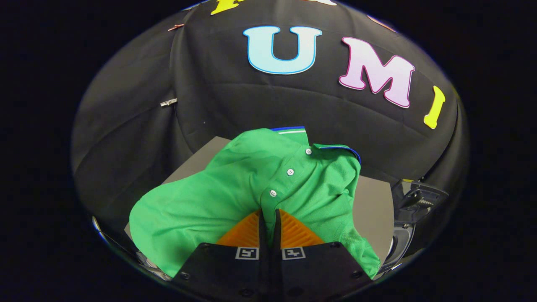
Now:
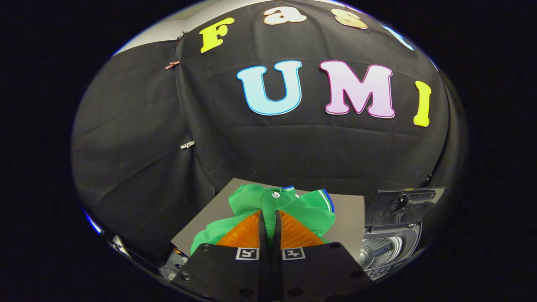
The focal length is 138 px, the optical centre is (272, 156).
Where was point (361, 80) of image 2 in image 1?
[383, 64]
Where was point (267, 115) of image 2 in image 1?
[269, 73]
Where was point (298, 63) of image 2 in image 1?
[319, 32]
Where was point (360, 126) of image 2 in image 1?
[372, 107]
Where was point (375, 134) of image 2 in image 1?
[385, 120]
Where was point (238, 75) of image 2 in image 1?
[245, 32]
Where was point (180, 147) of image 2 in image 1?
[160, 104]
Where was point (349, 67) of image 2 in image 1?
[373, 49]
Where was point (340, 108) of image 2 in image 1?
[356, 83]
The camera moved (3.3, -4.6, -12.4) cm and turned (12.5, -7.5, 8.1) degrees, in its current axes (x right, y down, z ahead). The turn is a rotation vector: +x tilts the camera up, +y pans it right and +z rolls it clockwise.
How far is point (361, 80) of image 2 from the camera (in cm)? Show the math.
Match in image 1: (383, 64)
Lens distortion: too large to triangulate
Depth ≈ 44.3 cm
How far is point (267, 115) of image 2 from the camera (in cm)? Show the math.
Match in image 1: (269, 73)
Lens distortion: too large to triangulate
Depth ≈ 70.6 cm
